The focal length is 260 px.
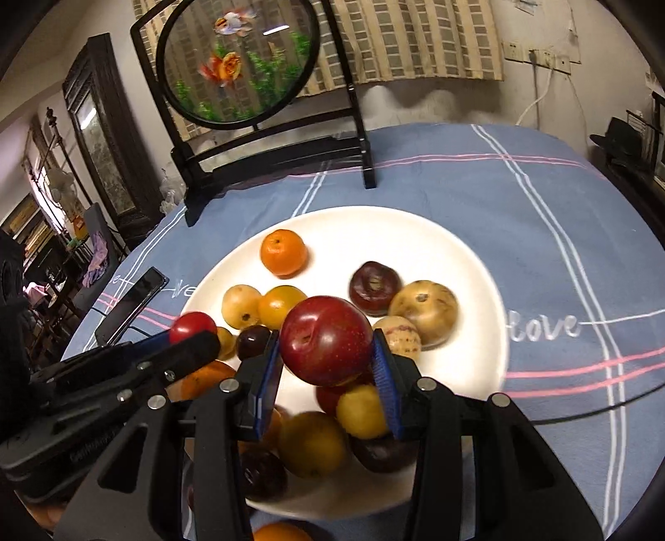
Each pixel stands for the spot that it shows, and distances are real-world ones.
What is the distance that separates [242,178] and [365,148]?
23.4cm

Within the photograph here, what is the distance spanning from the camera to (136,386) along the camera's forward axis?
7.2 cm

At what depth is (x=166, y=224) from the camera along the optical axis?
1.497ft

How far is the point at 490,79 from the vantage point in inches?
23.70

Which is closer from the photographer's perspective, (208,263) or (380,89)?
(208,263)

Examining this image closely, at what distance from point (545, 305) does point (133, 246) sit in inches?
83.12

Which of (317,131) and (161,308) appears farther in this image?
(317,131)

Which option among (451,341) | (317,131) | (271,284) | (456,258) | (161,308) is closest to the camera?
(451,341)

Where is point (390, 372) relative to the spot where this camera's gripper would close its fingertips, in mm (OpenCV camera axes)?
(21, -1, -45)

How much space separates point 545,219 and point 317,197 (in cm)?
30.2

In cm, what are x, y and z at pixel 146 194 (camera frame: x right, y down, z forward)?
(-107.5, -44.9, 116.8)

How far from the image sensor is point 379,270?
18.6cm

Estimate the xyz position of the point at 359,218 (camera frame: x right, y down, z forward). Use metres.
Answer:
(0.029, -0.050, 0.239)

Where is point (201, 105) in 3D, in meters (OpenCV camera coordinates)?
(-0.224, -0.290, 0.336)

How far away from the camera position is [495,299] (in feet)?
0.445

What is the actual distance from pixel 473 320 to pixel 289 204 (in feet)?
0.964

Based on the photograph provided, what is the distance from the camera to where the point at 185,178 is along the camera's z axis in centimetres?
42.2

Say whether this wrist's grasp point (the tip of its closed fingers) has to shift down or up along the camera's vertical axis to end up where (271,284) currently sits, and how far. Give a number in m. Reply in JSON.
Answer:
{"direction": "up", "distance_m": 0.024}

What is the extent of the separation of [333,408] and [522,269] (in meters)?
0.187

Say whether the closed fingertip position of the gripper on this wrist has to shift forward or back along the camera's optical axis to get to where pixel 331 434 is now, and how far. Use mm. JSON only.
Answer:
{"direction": "back", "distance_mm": 23}

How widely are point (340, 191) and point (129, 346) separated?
12.71 inches

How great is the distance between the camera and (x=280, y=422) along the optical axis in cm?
12.7

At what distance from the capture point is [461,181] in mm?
281

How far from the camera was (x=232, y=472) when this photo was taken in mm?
43

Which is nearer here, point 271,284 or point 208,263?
point 271,284

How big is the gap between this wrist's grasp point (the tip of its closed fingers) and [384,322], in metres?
0.031

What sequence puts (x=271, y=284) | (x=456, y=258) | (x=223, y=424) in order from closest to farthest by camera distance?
(x=223, y=424) < (x=456, y=258) < (x=271, y=284)
